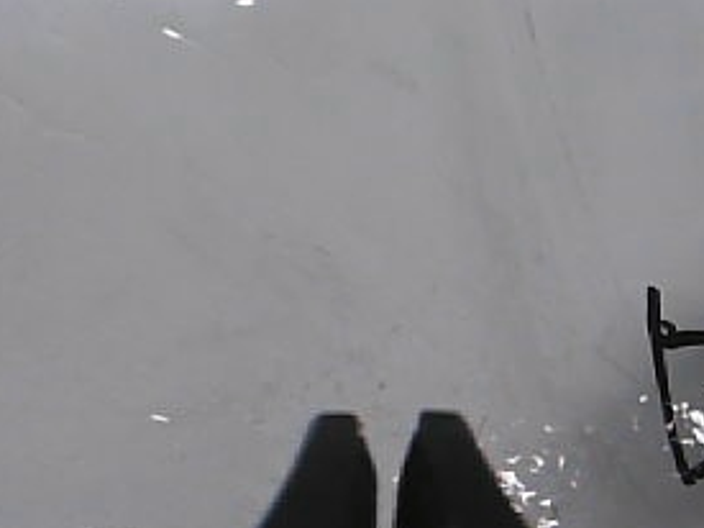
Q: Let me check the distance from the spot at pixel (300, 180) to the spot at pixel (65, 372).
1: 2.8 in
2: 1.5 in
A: 1
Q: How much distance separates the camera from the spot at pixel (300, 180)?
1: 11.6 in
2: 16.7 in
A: 1
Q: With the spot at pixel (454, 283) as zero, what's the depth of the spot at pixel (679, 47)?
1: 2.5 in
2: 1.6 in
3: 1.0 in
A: 1
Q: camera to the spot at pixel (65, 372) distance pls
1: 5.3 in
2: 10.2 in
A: 2
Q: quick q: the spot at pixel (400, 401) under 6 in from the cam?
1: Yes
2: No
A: 2
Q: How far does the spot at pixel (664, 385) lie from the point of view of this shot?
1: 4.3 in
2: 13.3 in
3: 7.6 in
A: 2
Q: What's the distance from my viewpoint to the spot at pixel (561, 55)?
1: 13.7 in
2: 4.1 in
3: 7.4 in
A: 1
